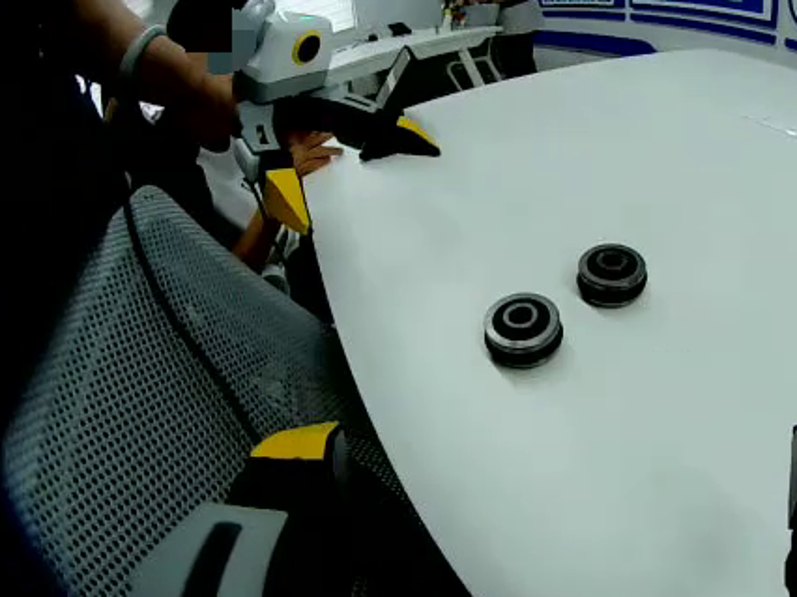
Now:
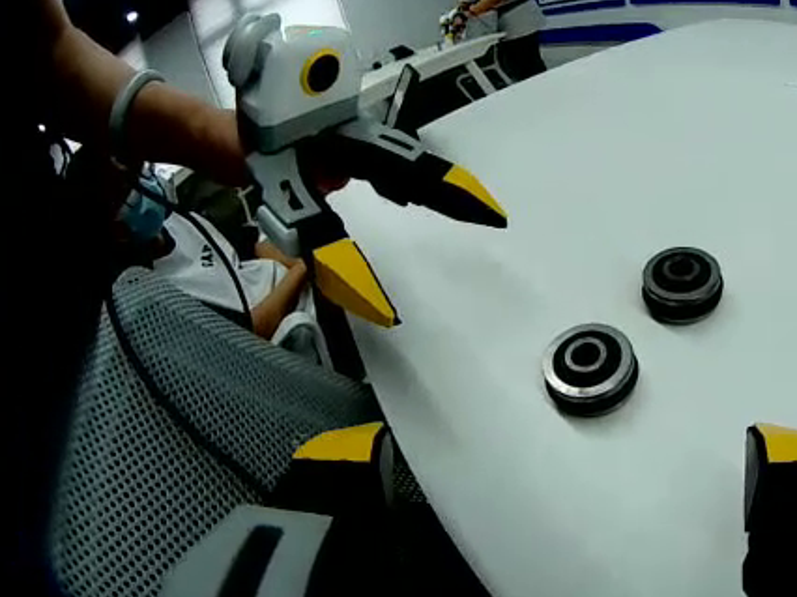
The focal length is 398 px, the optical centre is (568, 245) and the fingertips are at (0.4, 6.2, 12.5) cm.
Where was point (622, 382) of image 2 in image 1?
[547, 341]
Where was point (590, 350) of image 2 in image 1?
[524, 313]
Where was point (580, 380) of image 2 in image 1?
[513, 335]
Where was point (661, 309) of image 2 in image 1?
[589, 292]
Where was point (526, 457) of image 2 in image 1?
[459, 392]
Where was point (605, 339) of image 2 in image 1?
[538, 306]
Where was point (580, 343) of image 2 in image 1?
[518, 306]
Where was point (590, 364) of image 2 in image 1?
[522, 322]
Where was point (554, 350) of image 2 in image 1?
[495, 309]
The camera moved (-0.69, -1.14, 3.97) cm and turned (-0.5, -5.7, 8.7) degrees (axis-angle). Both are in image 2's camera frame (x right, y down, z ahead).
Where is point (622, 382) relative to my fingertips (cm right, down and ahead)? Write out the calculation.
In image 1: (547, 341)
Lens distortion: too large to triangulate
Estimated depth ≈ 16.1 cm
Right of the camera ≈ 2.3 cm
Down from the camera ≈ 5.8 cm
From the fingertips = (right, down, depth) − fingertips = (2.3, 5.8, 16.1) − (0.4, 6.2, 12.5) = (1.9, -0.4, 3.6) cm
Between the fingers? no
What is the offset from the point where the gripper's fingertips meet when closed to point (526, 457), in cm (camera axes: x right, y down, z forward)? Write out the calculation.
In image 1: (459, 392)
Lens distortion: too large to triangulate
Estimated depth ≈ 15.7 cm
Right of the camera ≈ -1.9 cm
Down from the camera ≈ 9.3 cm
From the fingertips = (right, down, depth) − fingertips = (-1.9, 9.3, 15.7) − (0.4, 6.2, 12.5) = (-2.3, 3.1, 3.2) cm
Between the fingers? no
